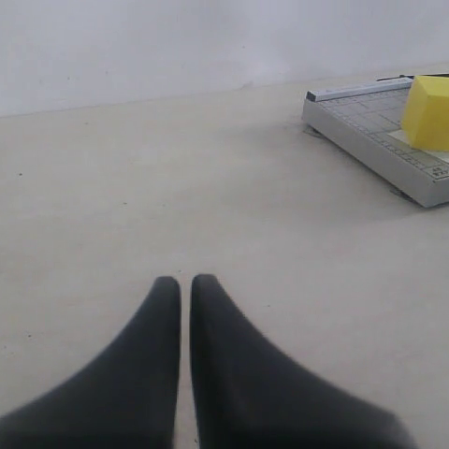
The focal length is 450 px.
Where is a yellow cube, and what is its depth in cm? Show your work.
Pixel: (443, 119)
Edges: (441, 151), (447, 77)
Apparent size = √((447 − 441)² + (151 − 77)²) = 74 px
Actual size ≈ 8.0 cm
Distance = focal length × actual size ÷ apparent size = 450 × 8.0 ÷ 74 = 48.6 cm
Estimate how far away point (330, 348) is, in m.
0.319
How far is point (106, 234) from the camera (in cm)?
41.9
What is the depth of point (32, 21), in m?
0.576
